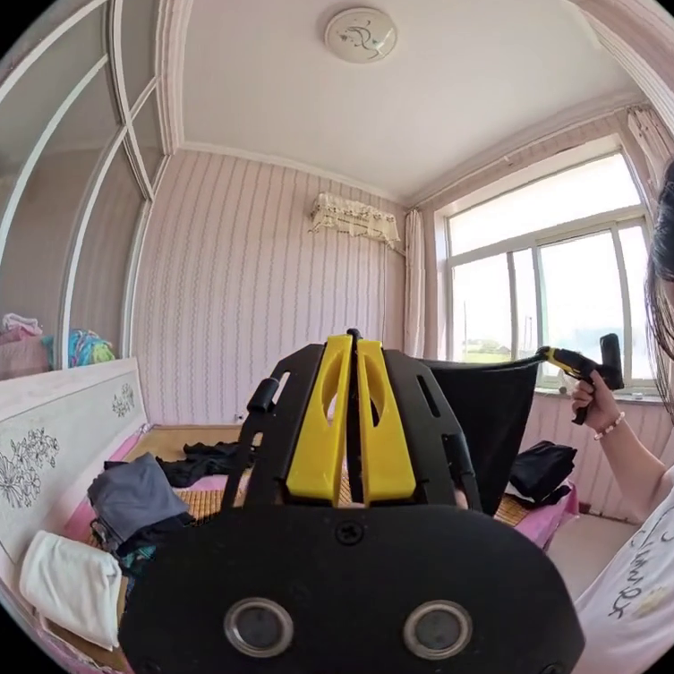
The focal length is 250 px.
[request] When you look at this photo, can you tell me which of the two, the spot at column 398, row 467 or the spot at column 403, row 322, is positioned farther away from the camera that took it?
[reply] the spot at column 403, row 322
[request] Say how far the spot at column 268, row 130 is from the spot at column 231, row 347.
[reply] ~2.09 m
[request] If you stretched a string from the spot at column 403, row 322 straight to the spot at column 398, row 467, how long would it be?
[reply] ~3.06 m
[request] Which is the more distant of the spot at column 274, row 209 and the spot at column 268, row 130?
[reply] the spot at column 274, row 209
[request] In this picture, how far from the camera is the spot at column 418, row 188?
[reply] ~2.74 m
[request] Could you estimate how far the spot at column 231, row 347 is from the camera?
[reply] ~2.23 m
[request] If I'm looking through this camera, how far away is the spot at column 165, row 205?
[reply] ~1.92 m
